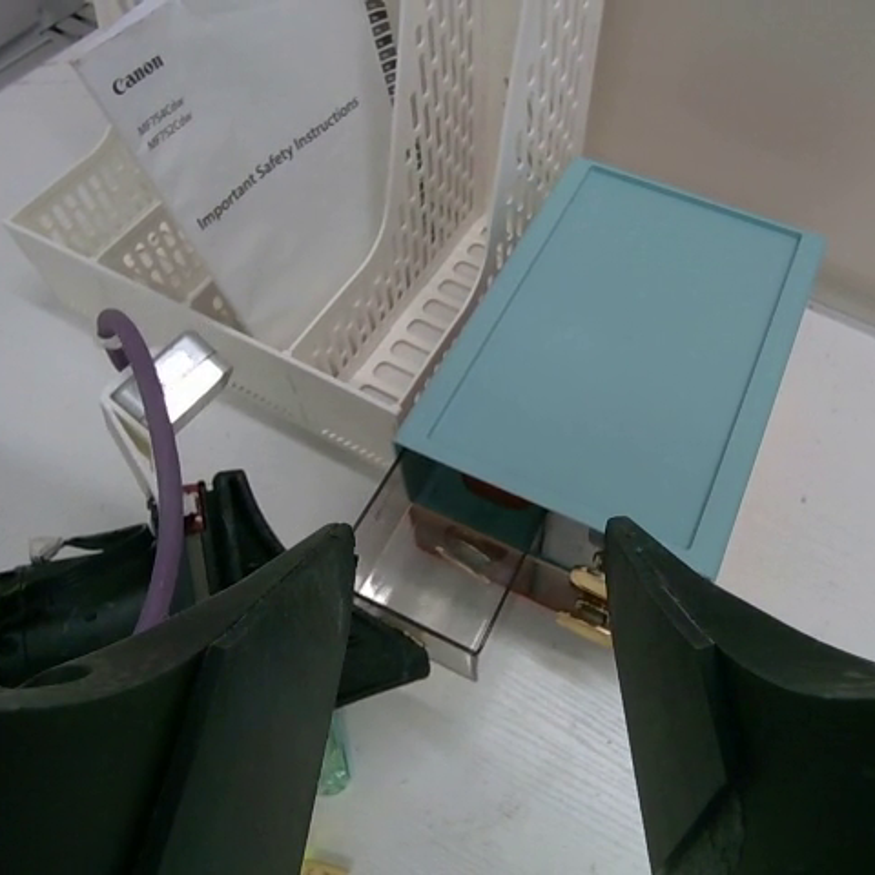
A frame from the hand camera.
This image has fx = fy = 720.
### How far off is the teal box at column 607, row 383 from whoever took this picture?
Looks like 36.6 cm.

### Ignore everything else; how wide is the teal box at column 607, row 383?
15.9 cm or so.

